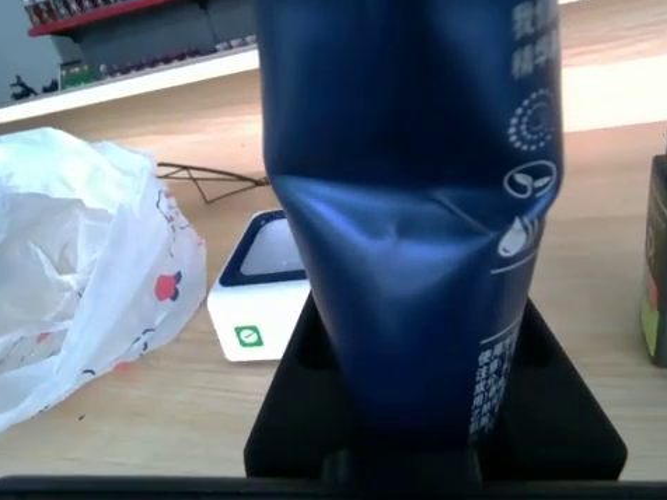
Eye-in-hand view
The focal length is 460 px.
What's the depth of the tube @ (412, 206) in this frame? Use a full sentence.

The range from the camera to the tube @ (412, 206) is 5.0 centimeters.

I want the depth gap: how far behind pixel (495, 373) is pixel (10, 231)? Use a full sentence.

Relative to the camera, pixel (10, 231) is deeper than pixel (495, 373) by 40.6 centimeters.

how far away is pixel (202, 112) from the camera in this shot
Use a full sentence.

The estimated depth of pixel (202, 112) from the camera is 67.2 centimeters.

Give the depth of pixel (538, 181) relative to the camera. Use a full sentence.

By my estimate, pixel (538, 181) is 4.8 centimeters from the camera.

What's the front-to-back distance from pixel (366, 303) to pixel (95, 436), relative to the camera? Use a full sentence.

Pixel (95, 436) is farther from the camera than pixel (366, 303) by 26.1 centimeters.

How far back from the lens is pixel (600, 234)? Use a full sentence.

The image puts pixel (600, 234) at a depth of 36.4 centimeters.

